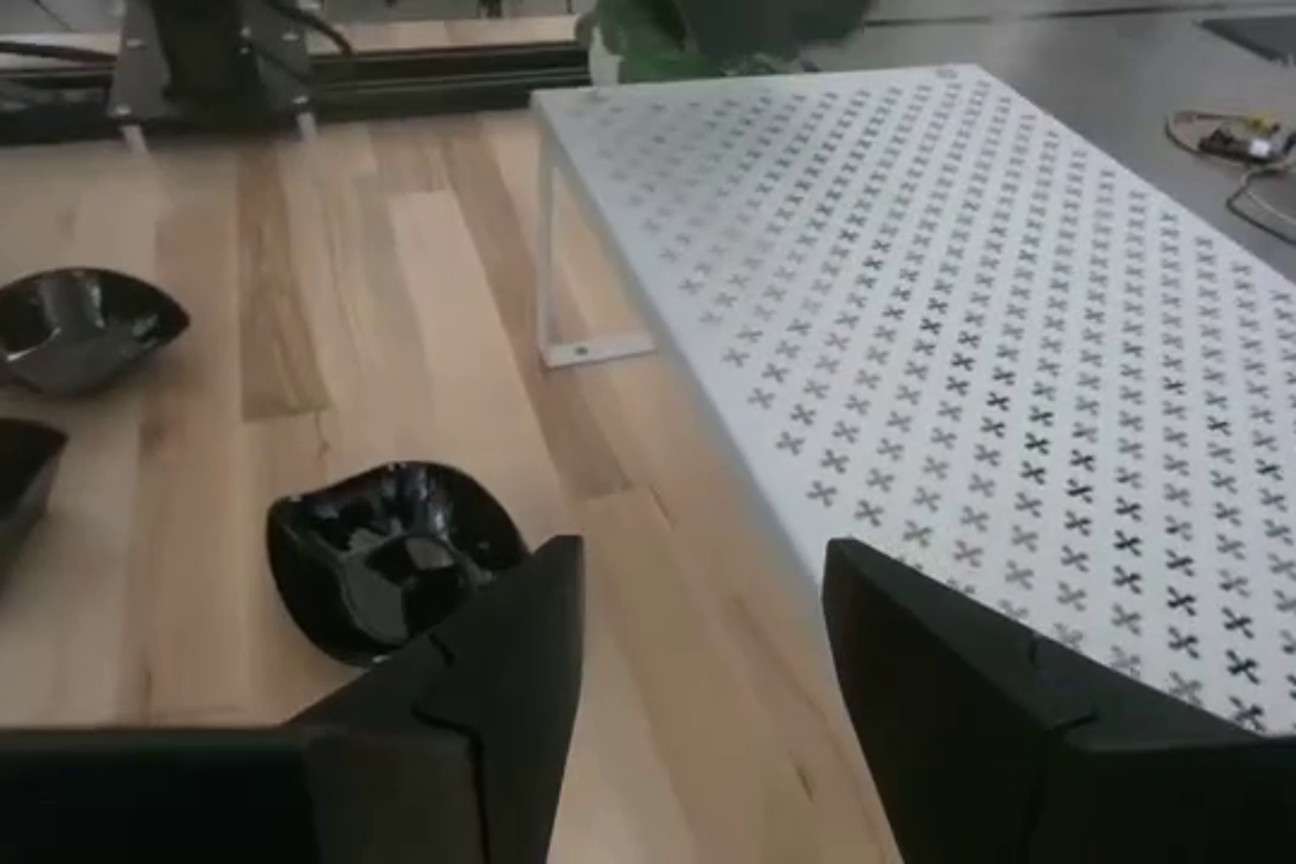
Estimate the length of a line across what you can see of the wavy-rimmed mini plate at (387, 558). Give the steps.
Actual size ≈ 8.3 cm
Edges: (286, 608), (480, 485)
Apparent size = √((480 − 286)² + (608 − 485)²) = 230 px
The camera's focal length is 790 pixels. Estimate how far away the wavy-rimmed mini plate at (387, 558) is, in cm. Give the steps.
Distance = focal length × actual size ÷ apparent size = 790 × 8.3 ÷ 230 = 28.5 cm
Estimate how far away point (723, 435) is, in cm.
19.6
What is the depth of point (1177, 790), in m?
0.05
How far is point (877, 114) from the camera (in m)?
0.33
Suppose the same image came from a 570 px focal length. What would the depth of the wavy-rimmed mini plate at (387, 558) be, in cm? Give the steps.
Distance = focal length × actual size ÷ apparent size = 570 × 8.3 ÷ 230 = 20.6 cm
